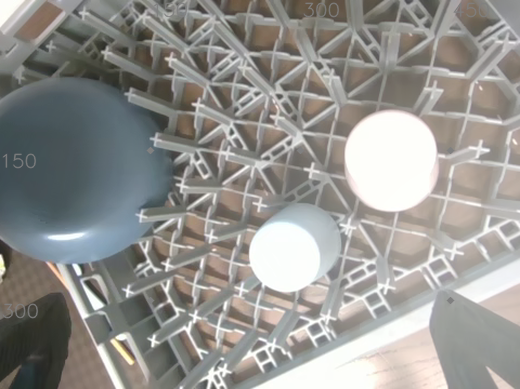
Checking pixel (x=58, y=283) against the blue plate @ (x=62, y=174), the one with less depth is the blue plate @ (x=62, y=174).
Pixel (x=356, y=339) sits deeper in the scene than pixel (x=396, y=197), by 101 mm.
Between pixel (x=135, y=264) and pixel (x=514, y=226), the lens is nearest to pixel (x=514, y=226).
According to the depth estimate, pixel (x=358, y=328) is 350 mm from the camera.
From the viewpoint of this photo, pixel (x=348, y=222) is 306 mm away.
